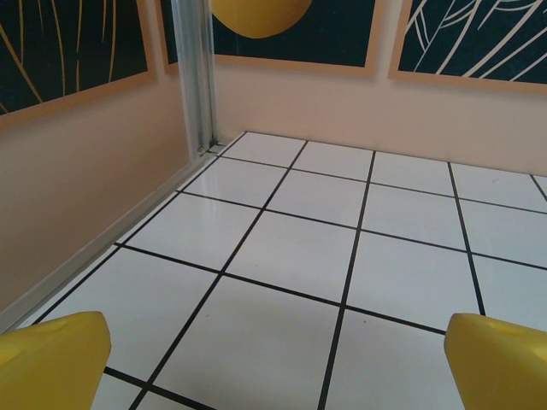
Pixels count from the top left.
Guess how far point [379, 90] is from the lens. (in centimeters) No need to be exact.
45 centimeters

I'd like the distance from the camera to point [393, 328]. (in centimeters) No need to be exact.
24 centimeters

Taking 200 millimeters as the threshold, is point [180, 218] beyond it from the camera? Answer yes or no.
Yes

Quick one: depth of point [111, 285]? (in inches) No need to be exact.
10 inches

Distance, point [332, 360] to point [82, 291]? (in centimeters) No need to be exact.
19 centimeters

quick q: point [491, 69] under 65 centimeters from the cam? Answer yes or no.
Yes

